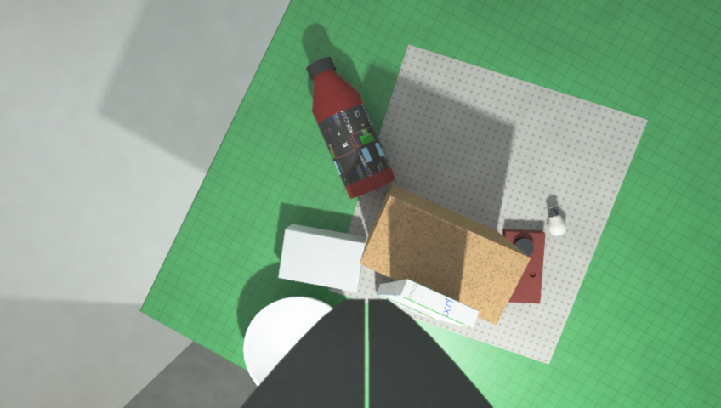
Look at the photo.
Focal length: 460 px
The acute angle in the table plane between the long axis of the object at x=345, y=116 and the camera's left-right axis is 66 degrees.
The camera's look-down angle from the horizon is 82 degrees.
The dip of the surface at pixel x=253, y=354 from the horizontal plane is 71 degrees.
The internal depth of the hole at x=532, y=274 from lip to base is 4 millimeters.
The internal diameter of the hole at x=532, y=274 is 7 millimeters.
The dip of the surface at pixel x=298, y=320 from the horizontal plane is 2 degrees.
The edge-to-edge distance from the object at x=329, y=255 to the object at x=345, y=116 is 46 millimeters.
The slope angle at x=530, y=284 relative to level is 0 degrees.
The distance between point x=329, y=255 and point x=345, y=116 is 156 millimeters.
